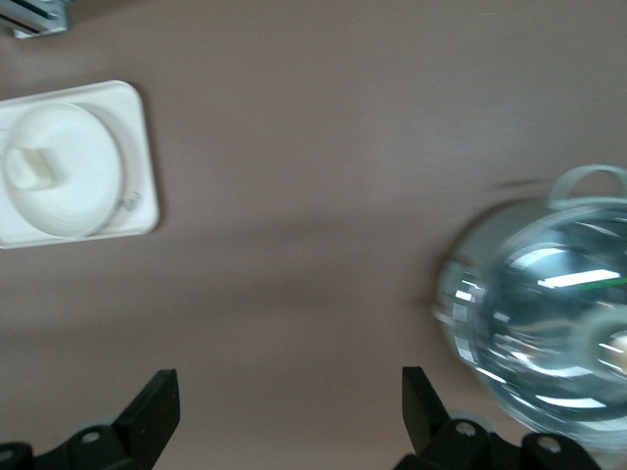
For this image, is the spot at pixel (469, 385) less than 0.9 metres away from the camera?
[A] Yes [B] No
[A] Yes
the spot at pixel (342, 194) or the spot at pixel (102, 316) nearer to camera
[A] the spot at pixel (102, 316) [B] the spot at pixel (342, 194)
[B] the spot at pixel (342, 194)
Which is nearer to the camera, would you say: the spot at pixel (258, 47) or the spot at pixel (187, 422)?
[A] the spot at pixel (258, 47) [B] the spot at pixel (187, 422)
[A] the spot at pixel (258, 47)
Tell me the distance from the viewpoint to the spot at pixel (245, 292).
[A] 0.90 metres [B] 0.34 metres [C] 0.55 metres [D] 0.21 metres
[C] 0.55 metres
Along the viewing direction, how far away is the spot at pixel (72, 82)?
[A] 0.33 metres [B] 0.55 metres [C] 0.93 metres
[B] 0.55 metres
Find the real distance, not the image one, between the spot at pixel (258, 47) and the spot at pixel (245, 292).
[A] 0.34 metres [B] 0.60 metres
[A] 0.34 metres
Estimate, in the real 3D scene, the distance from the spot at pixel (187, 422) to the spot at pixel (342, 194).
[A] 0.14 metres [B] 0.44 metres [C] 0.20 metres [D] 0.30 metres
[B] 0.44 metres
